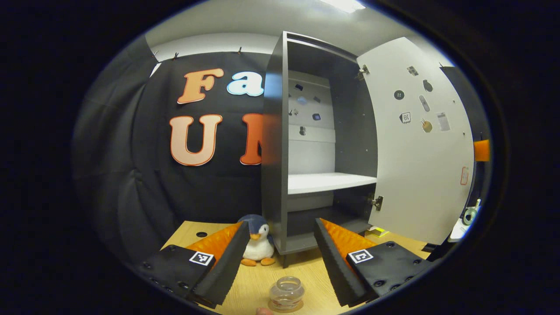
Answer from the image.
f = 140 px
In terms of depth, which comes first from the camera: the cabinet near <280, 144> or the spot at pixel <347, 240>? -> the spot at pixel <347, 240>
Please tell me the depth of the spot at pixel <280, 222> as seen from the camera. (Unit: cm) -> about 30.6 cm
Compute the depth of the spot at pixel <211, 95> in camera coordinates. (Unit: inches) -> about 26.3 in
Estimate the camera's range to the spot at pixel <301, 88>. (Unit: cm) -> about 64.4 cm
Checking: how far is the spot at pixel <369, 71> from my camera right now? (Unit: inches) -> about 14.3 in
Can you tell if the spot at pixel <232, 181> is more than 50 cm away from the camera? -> yep
